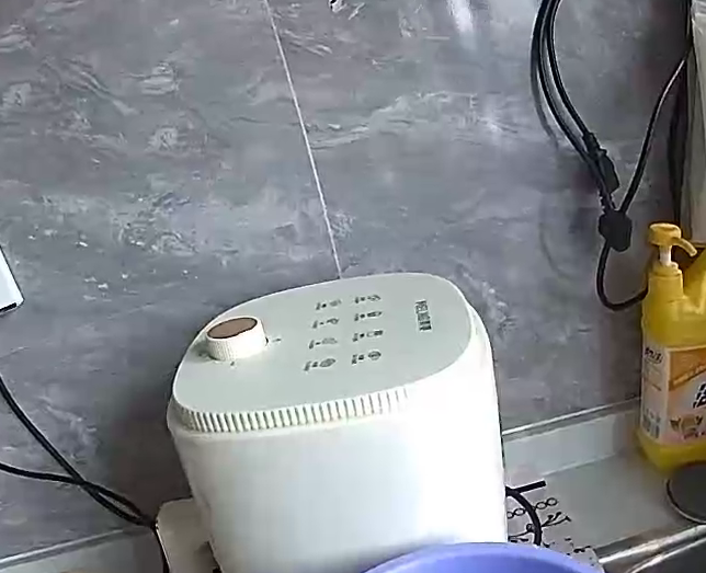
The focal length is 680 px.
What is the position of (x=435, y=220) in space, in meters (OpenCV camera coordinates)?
(0.070, -0.058, 0.571)

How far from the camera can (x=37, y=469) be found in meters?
0.563

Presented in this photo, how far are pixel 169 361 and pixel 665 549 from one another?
0.472 metres

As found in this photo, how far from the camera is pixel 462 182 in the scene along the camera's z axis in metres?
0.566

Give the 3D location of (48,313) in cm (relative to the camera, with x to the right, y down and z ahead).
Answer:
(-25.2, 1.4, 52.6)

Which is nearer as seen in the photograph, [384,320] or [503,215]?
[384,320]

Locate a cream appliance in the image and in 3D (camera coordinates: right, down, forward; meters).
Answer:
(339, 450), at (-0.007, 0.086, 0.347)

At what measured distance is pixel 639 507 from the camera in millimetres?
576

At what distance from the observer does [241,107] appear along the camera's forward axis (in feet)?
1.690

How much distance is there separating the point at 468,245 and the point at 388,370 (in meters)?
0.245

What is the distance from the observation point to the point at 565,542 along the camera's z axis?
0.553m

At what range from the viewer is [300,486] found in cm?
35.5

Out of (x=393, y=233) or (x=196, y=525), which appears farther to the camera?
(x=393, y=233)

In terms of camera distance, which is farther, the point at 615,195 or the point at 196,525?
the point at 615,195

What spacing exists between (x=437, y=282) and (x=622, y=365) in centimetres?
28.1

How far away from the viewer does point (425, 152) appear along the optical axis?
0.553 meters

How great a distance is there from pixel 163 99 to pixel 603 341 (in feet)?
1.482

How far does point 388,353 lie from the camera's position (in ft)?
1.270
